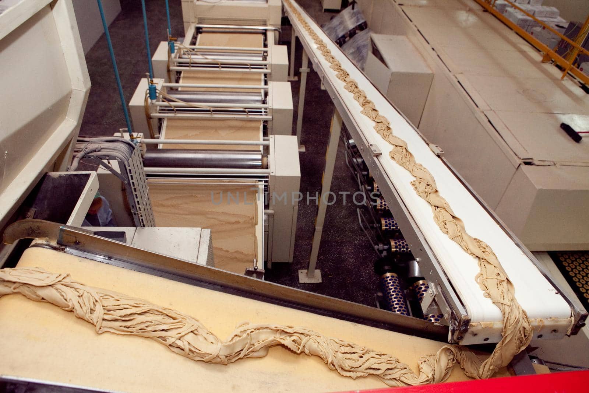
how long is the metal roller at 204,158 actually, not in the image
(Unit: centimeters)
122 cm
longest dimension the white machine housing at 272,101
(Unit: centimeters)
190 cm
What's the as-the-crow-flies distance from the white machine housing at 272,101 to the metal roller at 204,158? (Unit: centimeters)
121 cm
